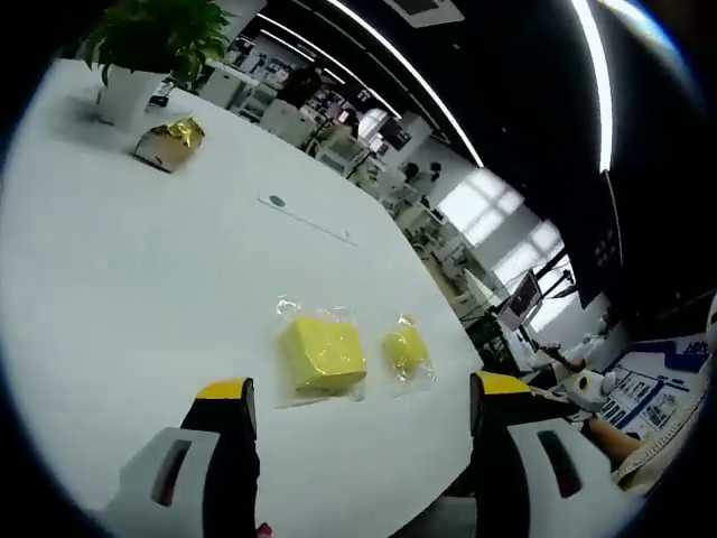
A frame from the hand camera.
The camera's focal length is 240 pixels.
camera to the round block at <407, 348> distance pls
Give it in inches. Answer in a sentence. The camera sees the round block at <407, 348> at a depth of 14.6in.
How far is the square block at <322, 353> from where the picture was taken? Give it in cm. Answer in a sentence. The camera is separated from the square block at <322, 353> by 23.9cm.
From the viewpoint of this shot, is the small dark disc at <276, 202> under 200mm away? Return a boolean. False
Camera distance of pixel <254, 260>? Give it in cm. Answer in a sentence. Pixel <254, 260> lies at roughly 32.0cm from the camera.
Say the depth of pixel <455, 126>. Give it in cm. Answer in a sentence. Pixel <455, 126> has a depth from the camera of 411.0cm.
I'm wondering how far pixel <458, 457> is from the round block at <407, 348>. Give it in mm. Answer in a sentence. The round block at <407, 348> and pixel <458, 457> are 239mm apart.
